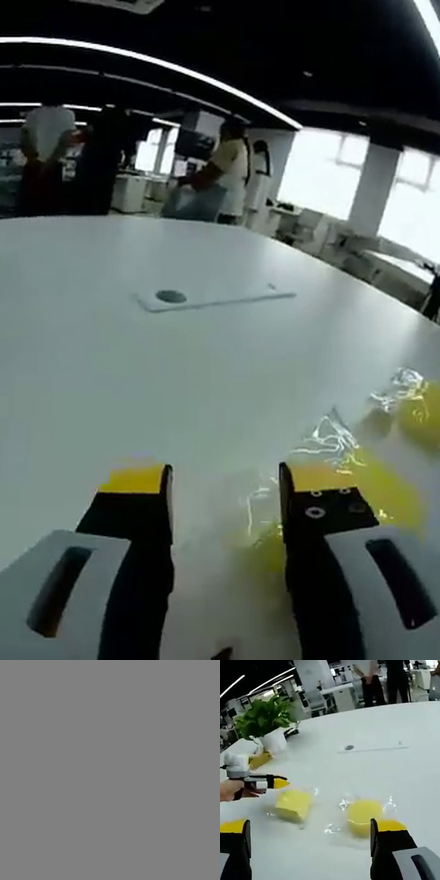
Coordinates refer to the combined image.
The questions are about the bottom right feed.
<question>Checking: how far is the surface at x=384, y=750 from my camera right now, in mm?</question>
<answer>501 mm</answer>
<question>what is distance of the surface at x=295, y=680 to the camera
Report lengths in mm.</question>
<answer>4770 mm</answer>
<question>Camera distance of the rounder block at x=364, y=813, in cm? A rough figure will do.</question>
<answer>28 cm</answer>
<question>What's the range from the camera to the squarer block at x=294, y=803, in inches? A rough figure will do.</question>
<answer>14 in</answer>
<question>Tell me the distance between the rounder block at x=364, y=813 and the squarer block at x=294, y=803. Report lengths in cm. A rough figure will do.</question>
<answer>18 cm</answer>
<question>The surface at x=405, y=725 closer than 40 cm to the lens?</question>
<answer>nope</answer>
